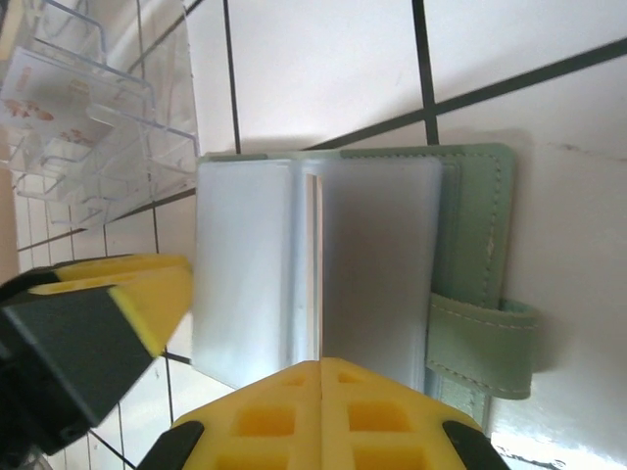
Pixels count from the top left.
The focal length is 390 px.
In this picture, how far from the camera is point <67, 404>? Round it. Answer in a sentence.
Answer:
Point <67, 404> lies at roughly 6 in from the camera.
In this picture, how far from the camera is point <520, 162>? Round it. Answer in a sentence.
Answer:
Point <520, 162> lies at roughly 4 in from the camera.
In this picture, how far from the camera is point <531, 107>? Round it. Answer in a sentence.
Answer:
Point <531, 107> lies at roughly 4 in from the camera.
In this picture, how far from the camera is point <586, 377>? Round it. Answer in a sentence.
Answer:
Point <586, 377> lies at roughly 4 in from the camera.
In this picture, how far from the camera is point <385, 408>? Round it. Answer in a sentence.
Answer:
Point <385, 408> lies at roughly 3 in from the camera.
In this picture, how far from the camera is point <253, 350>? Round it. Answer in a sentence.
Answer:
Point <253, 350> lies at roughly 7 in from the camera.
